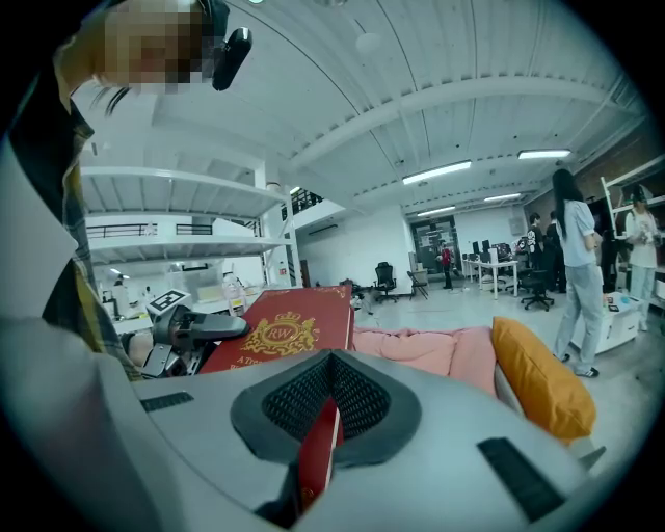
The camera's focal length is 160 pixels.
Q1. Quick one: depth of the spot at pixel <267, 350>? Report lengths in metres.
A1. The spot at pixel <267, 350> sits about 0.155 metres away.

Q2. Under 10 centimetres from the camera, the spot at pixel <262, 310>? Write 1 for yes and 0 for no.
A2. 0

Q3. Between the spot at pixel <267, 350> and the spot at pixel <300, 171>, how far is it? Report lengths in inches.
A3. Straight line: 109.7 inches.

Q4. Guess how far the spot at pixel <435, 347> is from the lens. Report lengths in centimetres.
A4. The depth is 42.7 centimetres.

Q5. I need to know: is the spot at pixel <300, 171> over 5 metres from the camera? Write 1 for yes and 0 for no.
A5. 0

